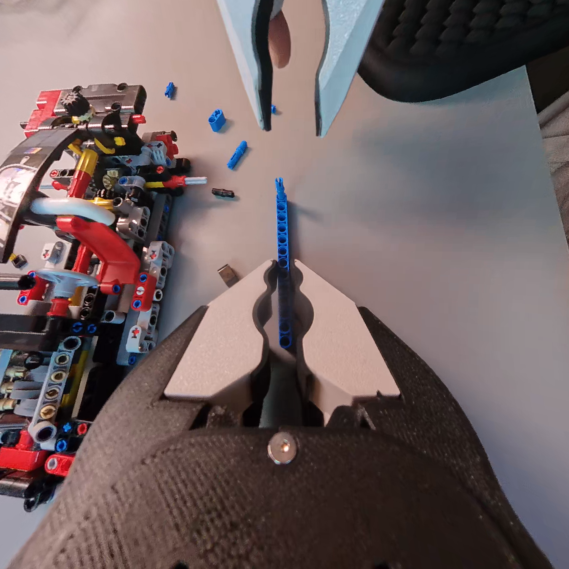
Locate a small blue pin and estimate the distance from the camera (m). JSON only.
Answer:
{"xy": [278, 184], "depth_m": 0.152}

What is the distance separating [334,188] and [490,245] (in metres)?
0.10

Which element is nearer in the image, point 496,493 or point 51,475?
point 496,493

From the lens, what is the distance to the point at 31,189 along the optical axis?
11.1 cm

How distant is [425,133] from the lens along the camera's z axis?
17.0 centimetres

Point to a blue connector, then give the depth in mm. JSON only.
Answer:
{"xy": [217, 120], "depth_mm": 190}

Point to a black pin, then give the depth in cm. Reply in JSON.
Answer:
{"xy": [223, 192], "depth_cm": 17.3}

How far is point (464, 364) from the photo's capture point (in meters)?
0.13

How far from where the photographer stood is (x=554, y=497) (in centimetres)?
10.9

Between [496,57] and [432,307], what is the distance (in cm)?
17.9

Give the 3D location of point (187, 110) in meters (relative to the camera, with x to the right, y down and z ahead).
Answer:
(-0.084, -0.151, 0.207)

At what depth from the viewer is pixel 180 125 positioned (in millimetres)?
203

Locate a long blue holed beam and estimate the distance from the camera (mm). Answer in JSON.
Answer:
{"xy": [281, 228], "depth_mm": 160}

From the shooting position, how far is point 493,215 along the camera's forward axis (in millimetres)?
148

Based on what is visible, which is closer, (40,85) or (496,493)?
(496,493)

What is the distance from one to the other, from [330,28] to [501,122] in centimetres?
14.9

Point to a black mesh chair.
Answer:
(461, 46)

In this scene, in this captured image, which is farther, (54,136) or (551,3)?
(551,3)

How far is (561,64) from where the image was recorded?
0.646ft

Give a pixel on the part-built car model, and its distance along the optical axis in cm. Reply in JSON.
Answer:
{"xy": [86, 246], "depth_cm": 13.7}

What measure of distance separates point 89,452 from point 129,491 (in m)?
0.02

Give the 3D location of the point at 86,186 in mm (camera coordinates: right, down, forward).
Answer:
(-121, -60, 146)

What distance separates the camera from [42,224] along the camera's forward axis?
12.0 cm
